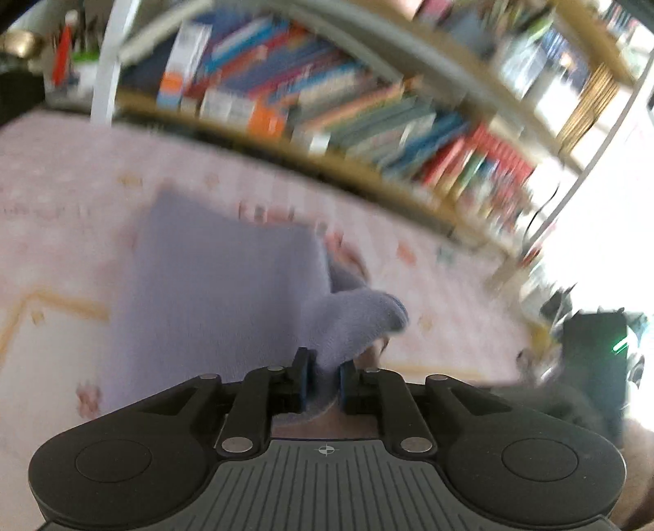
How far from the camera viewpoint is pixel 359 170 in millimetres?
553

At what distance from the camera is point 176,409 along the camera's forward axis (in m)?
0.075

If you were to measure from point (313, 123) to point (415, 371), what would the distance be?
441mm

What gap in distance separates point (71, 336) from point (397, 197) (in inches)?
22.87

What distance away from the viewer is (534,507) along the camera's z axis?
3.4 centimetres

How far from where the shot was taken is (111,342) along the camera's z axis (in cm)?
18.9

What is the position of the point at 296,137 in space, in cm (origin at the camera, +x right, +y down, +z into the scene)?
(-5.7, -26.3, 51.0)

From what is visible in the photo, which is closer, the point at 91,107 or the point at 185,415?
the point at 185,415

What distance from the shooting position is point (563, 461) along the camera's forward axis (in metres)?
0.043

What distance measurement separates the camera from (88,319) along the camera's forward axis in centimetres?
19.3

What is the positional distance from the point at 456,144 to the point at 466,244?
9.28 inches

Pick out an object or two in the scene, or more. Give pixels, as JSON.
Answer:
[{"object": "lavender cloth", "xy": [212, 286]}]

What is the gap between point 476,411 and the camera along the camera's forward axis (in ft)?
0.242

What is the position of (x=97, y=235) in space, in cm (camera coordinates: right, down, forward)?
(-24.4, -5.1, 25.5)

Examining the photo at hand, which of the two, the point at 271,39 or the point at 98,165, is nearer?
the point at 98,165

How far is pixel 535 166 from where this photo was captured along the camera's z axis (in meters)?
0.557

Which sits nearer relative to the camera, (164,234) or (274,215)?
(164,234)

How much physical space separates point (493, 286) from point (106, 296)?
69.8 cm
